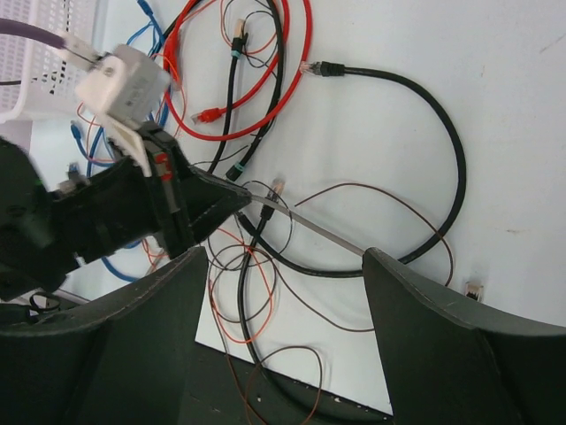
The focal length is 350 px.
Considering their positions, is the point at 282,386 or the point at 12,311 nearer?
the point at 282,386

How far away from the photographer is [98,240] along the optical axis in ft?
0.76

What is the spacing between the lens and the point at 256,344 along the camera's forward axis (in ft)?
1.21

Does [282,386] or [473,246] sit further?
[282,386]

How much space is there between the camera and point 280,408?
34.4 centimetres

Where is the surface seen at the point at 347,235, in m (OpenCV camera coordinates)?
(0.056, 0.019, 0.323)

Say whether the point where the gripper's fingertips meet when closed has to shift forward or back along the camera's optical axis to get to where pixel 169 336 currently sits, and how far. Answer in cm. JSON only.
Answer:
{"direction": "back", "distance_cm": 4.8}

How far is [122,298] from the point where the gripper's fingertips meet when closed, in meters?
0.07

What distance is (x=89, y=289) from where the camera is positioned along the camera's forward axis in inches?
21.61

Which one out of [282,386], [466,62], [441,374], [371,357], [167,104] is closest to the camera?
[441,374]

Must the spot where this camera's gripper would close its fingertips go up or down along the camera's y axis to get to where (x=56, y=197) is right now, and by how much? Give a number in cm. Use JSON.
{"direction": "up", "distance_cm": 2.7}

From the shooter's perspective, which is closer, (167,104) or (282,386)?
(282,386)

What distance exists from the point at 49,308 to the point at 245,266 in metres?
0.39

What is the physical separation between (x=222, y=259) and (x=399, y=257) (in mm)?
201

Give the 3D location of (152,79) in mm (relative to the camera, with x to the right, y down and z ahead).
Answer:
(-82, -82, 209)

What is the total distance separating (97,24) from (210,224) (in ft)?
1.64

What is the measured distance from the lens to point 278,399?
0.35 metres

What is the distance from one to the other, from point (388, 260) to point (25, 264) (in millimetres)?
198

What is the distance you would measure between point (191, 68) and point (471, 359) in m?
0.47

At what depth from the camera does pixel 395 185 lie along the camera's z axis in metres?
0.30

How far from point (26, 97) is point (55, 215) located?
0.41m

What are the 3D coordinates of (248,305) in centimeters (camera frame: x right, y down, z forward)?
(-4.1, 9.9, 37.7)

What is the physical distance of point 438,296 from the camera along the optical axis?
0.09 m

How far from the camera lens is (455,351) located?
68mm

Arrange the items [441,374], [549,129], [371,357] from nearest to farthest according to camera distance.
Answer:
[441,374]
[549,129]
[371,357]

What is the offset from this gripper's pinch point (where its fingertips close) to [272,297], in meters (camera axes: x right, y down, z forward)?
(-0.013, 0.070, 0.211)

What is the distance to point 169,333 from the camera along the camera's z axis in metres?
0.10
